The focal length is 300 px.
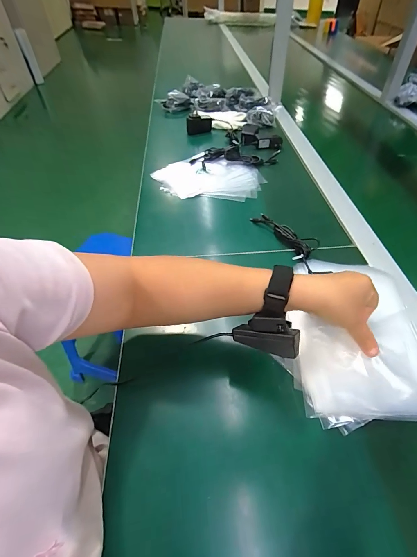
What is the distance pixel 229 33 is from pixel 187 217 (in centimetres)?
223.7

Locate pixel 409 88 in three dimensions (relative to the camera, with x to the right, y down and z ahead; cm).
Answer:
(74.5, -70.0, 101.5)

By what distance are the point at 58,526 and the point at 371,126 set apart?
4.690ft

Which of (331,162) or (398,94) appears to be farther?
(331,162)

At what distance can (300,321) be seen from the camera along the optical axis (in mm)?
364

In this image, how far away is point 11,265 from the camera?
0.222 meters

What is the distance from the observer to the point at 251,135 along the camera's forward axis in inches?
30.89

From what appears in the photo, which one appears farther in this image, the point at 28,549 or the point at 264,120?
the point at 264,120

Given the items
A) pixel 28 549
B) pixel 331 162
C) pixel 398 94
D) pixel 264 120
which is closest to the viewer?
pixel 28 549

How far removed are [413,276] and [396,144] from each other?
1.783 feet

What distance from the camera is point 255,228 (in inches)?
22.42

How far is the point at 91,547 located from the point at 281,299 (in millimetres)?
253

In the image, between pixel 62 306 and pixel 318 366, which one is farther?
pixel 318 366

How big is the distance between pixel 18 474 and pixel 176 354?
0.752ft

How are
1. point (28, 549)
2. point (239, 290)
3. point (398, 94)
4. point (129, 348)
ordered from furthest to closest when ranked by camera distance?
point (398, 94), point (129, 348), point (239, 290), point (28, 549)

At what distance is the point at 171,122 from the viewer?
914 mm

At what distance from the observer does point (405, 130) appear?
1039mm

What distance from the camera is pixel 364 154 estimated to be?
3.824 feet

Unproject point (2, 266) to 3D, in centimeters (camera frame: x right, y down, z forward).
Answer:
(-13.7, -0.8, 21.6)

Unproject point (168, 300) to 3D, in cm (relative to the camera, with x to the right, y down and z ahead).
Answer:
(-4.1, 2.4, 33.8)

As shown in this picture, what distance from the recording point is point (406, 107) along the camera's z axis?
1020mm

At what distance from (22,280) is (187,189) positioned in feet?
1.532

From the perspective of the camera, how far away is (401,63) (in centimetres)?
95.3
